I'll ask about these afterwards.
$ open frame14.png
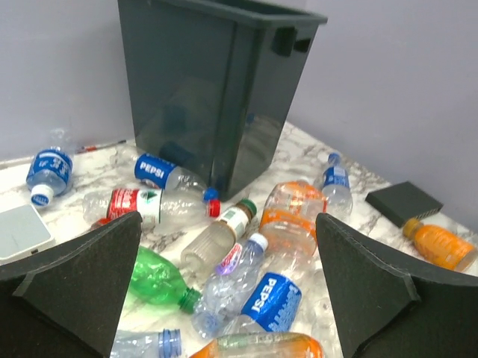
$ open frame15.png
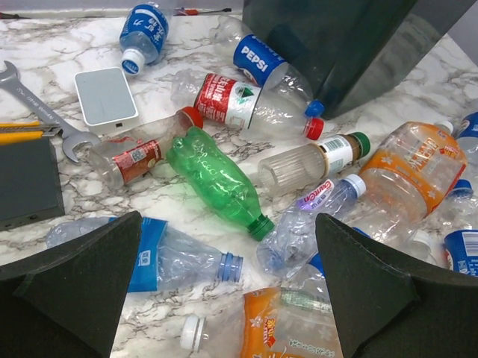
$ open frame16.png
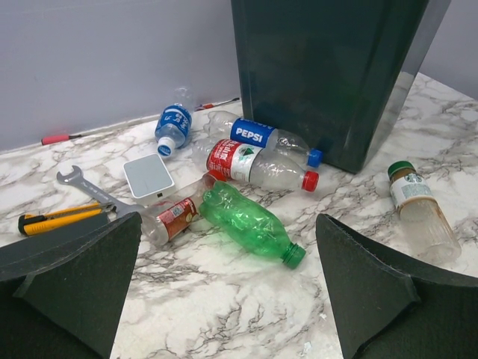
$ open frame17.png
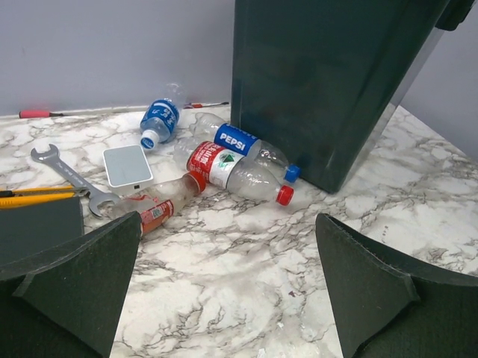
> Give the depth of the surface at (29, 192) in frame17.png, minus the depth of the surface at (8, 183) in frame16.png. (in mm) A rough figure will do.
-93
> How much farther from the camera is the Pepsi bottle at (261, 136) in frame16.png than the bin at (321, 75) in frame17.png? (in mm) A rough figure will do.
103
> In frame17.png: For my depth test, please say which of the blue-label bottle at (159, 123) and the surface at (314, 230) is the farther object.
blue-label bottle at (159, 123)
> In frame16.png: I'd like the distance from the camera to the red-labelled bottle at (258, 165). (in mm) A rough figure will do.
476
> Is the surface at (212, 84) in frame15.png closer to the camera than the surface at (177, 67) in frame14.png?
yes
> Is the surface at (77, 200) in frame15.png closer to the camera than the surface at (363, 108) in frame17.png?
yes
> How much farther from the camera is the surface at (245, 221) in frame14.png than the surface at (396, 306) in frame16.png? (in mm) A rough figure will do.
429
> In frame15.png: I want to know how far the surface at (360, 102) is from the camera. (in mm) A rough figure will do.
500
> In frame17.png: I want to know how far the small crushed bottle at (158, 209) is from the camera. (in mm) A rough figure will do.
407
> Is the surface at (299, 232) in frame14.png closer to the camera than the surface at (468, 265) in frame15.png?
no
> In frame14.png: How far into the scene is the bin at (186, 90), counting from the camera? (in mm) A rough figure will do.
486
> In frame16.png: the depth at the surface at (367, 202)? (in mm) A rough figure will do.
474
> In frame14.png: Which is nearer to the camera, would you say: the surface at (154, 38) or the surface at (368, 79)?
surface at (154, 38)
